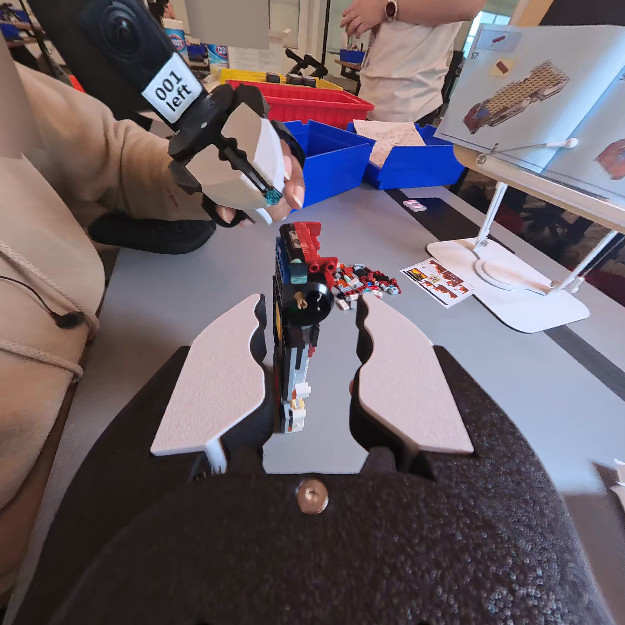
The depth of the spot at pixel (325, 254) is 44.7 cm.
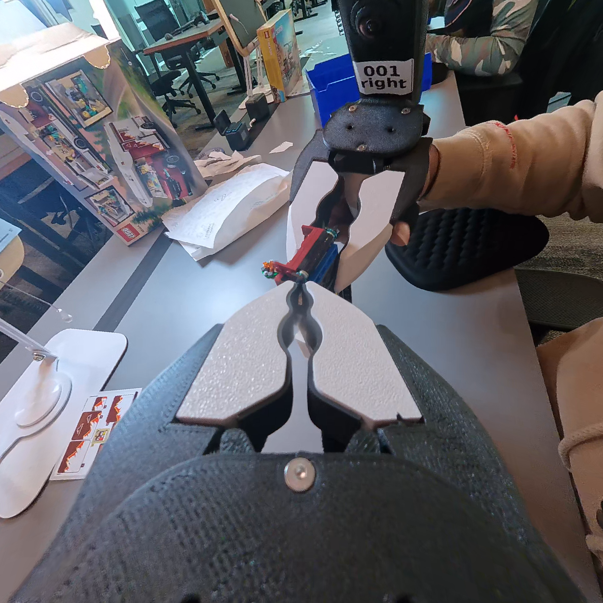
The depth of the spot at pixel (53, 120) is 38.7 cm.
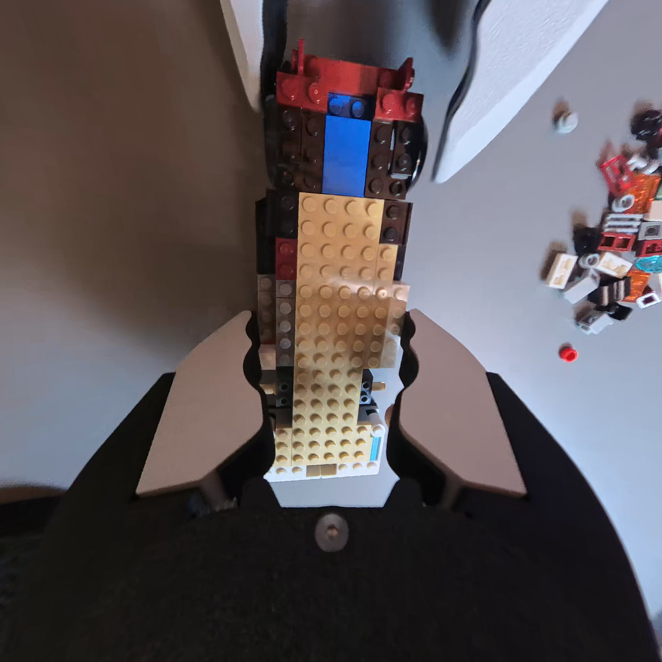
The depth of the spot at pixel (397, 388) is 16.5 cm.
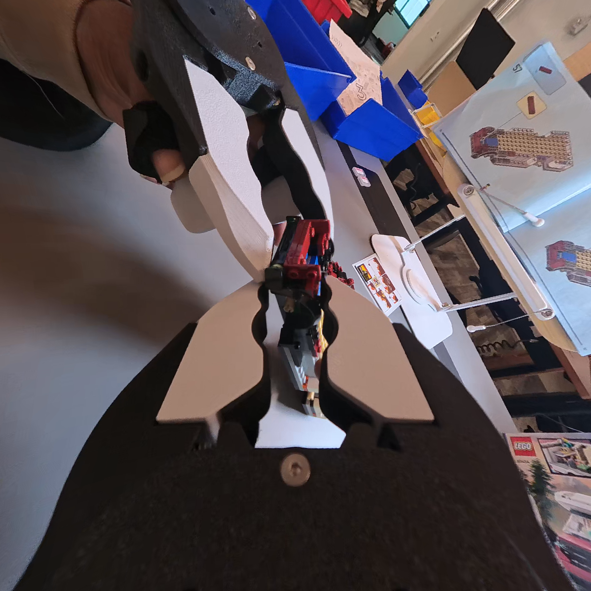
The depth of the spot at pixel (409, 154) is 168.6 cm.
